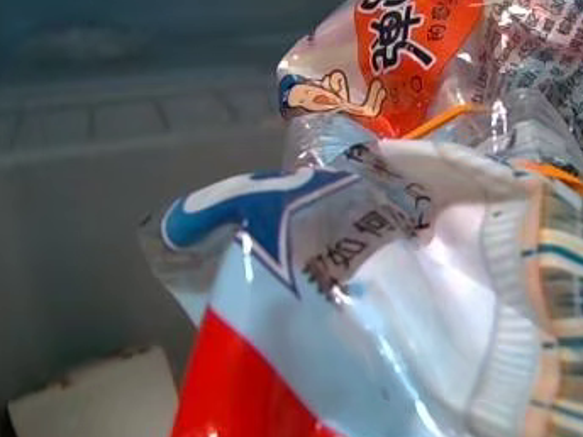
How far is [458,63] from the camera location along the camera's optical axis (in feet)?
0.318

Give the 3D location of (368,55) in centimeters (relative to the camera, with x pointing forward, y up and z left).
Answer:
(10.4, 2.4, -1.2)

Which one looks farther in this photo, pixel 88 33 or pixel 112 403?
pixel 88 33

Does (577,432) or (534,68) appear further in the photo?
(534,68)

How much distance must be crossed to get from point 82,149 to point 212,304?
272mm

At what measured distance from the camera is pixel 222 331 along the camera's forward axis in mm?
62

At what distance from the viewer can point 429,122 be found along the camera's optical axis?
0.091 m

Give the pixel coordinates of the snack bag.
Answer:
[475, 315]

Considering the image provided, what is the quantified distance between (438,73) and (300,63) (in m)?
0.024

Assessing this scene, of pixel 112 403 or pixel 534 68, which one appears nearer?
pixel 534 68

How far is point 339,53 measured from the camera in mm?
108

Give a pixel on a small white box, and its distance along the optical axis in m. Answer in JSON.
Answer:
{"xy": [104, 434], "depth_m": 0.336}

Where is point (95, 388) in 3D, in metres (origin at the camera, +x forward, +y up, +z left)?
(0.339, -0.082, 0.092)

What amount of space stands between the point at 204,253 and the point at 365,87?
4.7 centimetres

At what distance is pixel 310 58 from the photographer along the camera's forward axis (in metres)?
0.110

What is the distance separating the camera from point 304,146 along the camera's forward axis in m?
0.092

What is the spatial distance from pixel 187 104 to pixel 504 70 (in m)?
0.292

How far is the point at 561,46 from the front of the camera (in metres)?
0.095

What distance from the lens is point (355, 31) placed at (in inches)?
4.25
